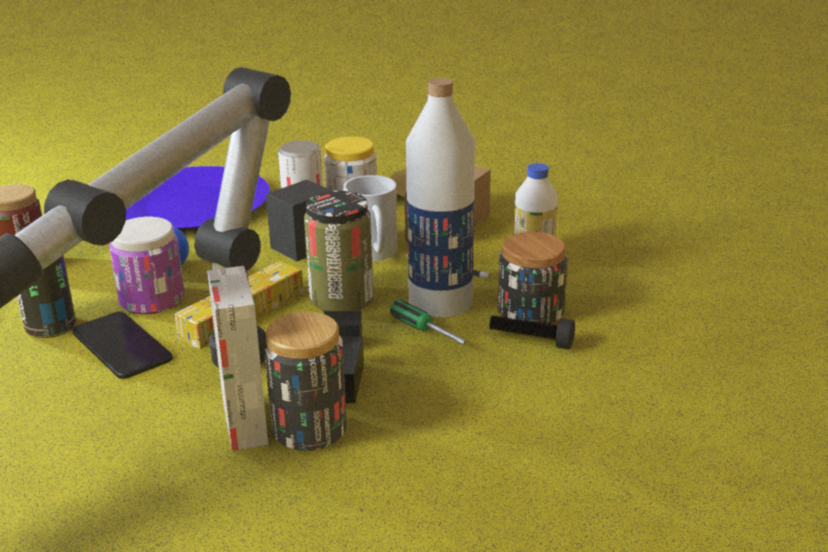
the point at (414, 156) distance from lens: 4.2 feet
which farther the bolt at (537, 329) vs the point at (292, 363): the bolt at (537, 329)
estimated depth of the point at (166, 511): 3.4 feet
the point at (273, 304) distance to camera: 4.6 feet
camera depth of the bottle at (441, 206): 4.3 feet
